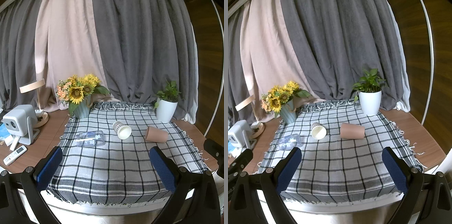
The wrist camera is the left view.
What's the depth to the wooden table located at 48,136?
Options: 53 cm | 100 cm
53 cm
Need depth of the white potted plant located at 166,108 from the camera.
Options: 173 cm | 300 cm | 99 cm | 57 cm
57 cm
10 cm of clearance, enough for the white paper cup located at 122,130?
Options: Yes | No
Yes
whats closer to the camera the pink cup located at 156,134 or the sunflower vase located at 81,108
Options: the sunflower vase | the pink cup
the pink cup
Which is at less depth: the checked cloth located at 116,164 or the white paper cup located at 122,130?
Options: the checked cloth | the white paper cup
the checked cloth
